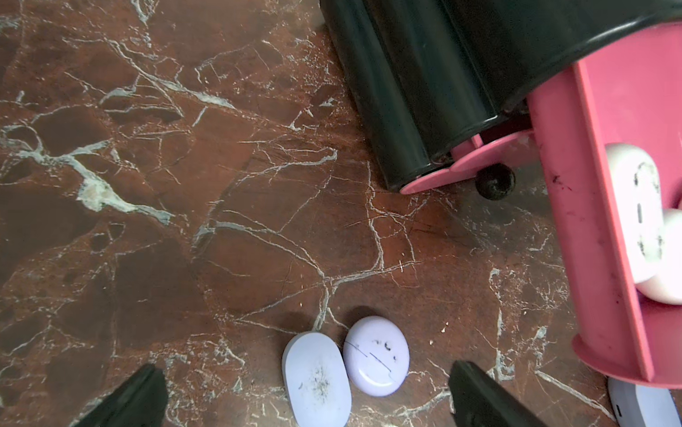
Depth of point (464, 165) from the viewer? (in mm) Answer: 213 mm
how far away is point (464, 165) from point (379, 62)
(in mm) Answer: 103 mm
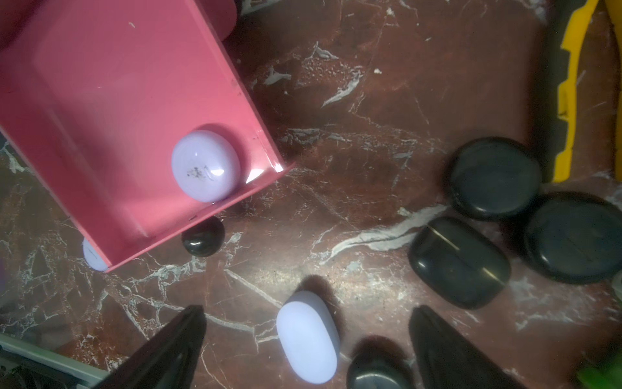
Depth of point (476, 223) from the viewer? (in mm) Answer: 150 mm
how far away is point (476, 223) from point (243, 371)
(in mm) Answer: 237 mm
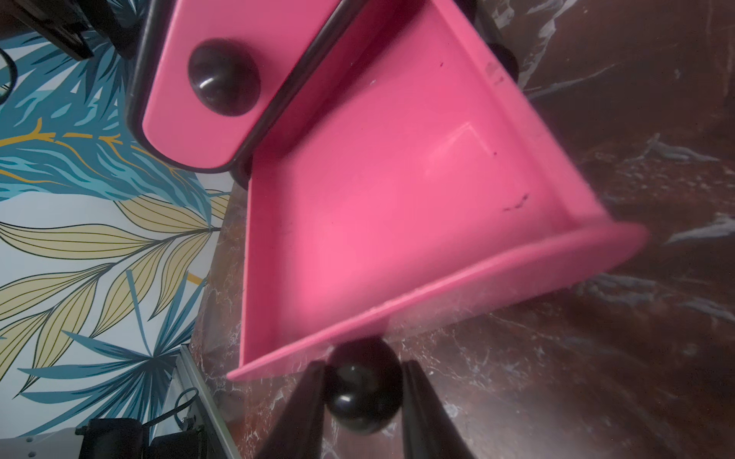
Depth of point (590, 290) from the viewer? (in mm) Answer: 127 mm
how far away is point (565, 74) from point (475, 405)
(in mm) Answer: 195 mm
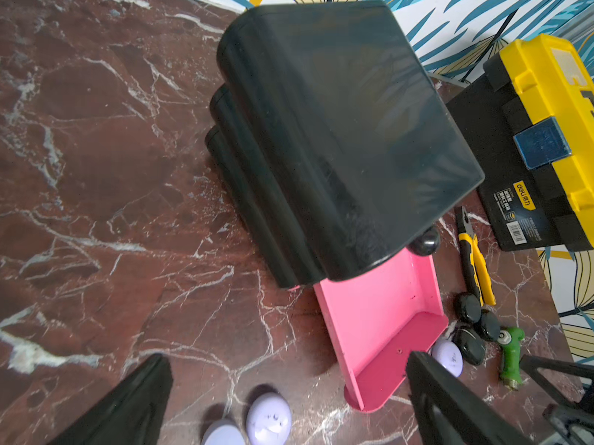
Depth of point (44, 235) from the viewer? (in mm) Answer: 236 mm
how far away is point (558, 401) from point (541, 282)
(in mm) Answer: 381 mm
